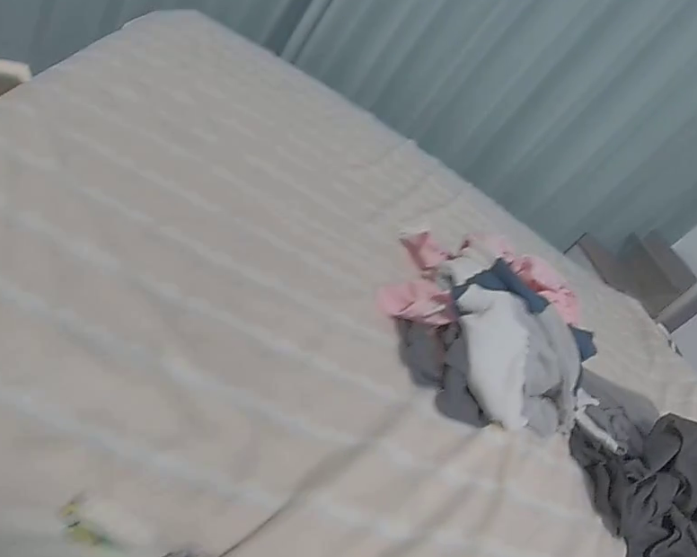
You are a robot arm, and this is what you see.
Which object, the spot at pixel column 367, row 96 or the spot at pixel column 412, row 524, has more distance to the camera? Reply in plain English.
Of the spot at pixel column 367, row 96 and the spot at pixel column 412, row 524, the camera is farther from the spot at pixel column 367, row 96.
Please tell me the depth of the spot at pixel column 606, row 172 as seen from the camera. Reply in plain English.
The camera is separated from the spot at pixel column 606, row 172 by 1.58 m.
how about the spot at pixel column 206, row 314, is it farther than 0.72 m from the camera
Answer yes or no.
no
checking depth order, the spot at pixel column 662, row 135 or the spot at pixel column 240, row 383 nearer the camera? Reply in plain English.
Between the spot at pixel column 240, row 383 and the spot at pixel column 662, row 135, the nearer to the camera turns out to be the spot at pixel column 240, row 383.
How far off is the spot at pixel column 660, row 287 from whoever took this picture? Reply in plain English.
The image puts the spot at pixel column 660, row 287 at a depth of 1.70 m.
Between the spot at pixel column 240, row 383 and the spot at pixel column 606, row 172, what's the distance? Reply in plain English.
Taking depth into account, the spot at pixel column 240, row 383 and the spot at pixel column 606, row 172 are 1.66 m apart.
